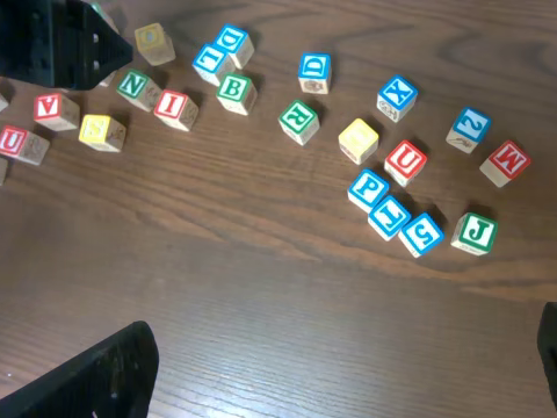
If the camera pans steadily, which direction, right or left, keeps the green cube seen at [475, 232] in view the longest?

Right

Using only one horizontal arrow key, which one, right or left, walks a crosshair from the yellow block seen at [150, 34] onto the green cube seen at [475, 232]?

Right

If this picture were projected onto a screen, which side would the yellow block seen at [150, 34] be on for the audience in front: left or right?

Left

